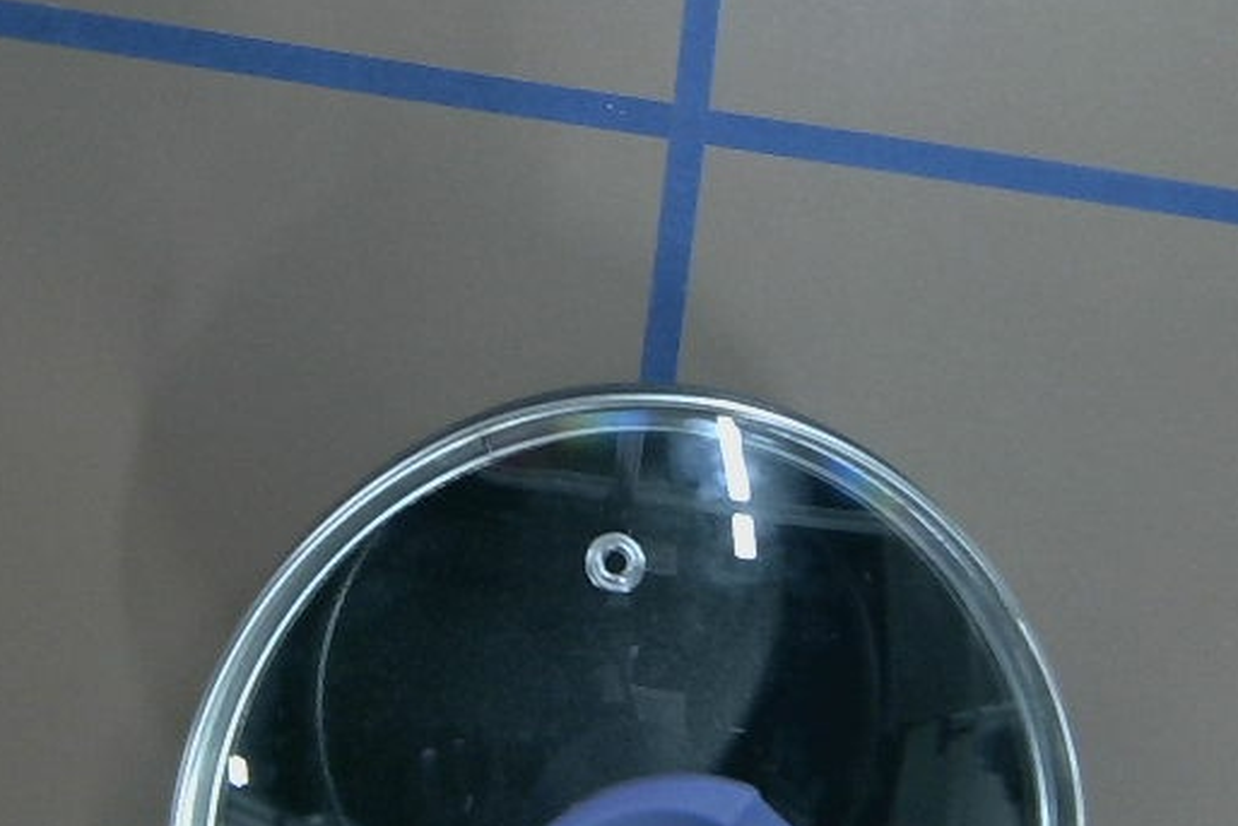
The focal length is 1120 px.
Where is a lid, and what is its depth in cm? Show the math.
Position in the image: (550, 685)
Endpoints: (237, 632), (1032, 632)
Size in the image = 1032 - 237 = 795 px
Actual size ≈ 15.7 cm
Depth = focal length × actual size / size in the image = 1120 × 15.7 / 795 = 22.1 cm
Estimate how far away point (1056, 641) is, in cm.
31.6
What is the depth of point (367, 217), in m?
0.302
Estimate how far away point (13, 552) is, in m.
0.289
